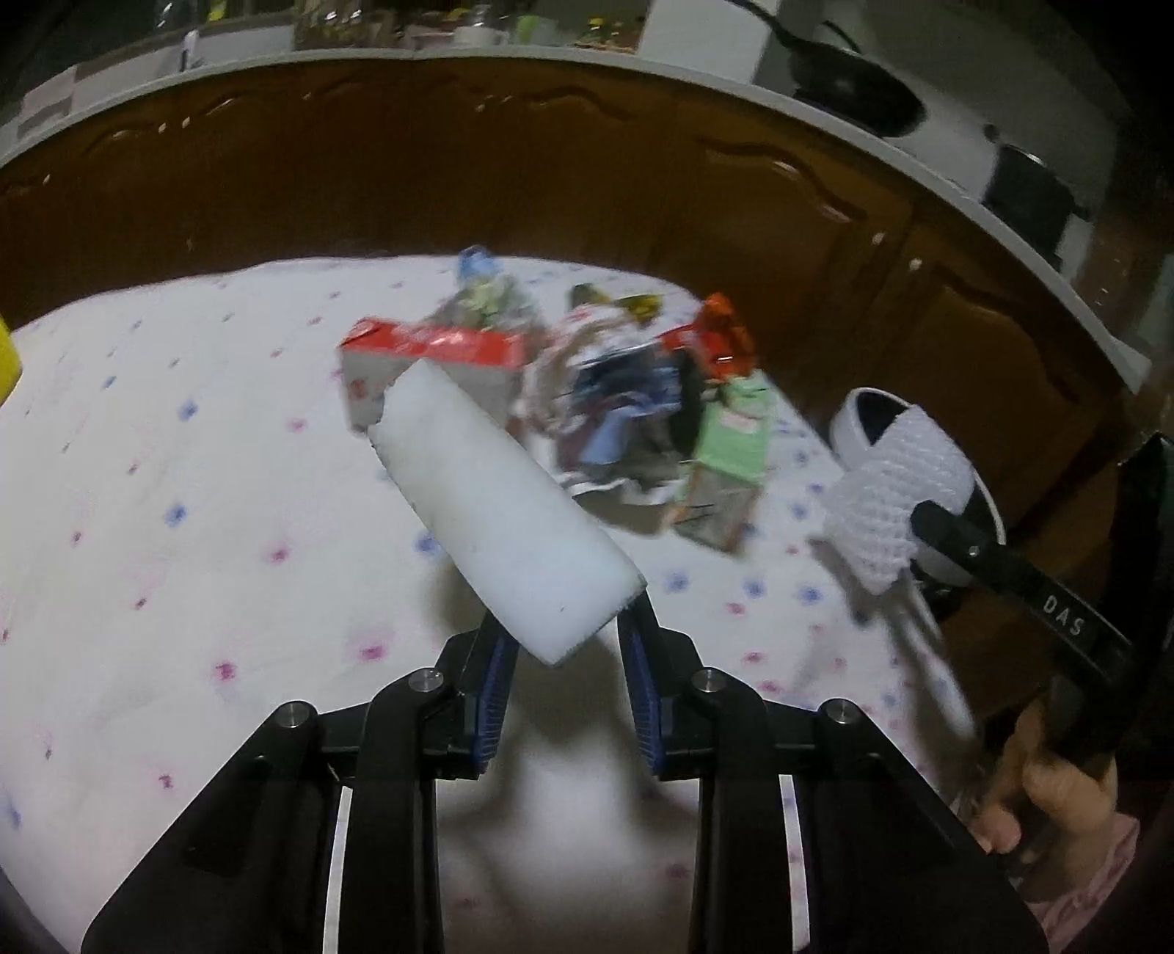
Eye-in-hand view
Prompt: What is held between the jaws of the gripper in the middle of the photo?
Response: A white foam block

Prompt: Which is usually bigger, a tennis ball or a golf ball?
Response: A tennis ball

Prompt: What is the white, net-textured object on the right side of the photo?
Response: It looks like a piece of foam netting, the kind used to protect fruit.

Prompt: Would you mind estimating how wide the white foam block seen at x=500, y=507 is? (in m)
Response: ~0.029 meters.

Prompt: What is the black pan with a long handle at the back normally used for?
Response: Frying food

